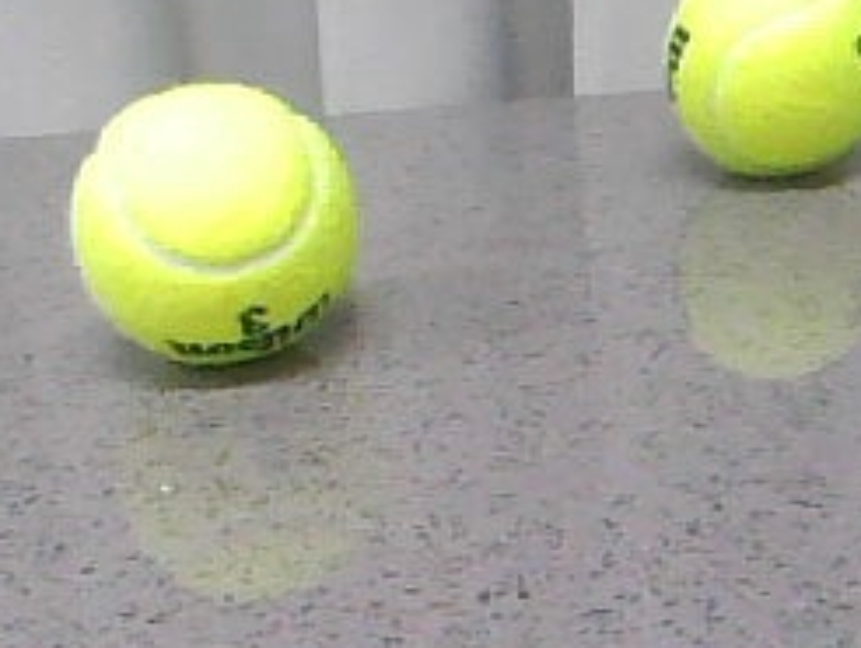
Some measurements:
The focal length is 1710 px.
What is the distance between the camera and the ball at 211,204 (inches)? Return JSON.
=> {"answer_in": 15.3}
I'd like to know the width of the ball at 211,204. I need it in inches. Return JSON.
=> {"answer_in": 2.6}
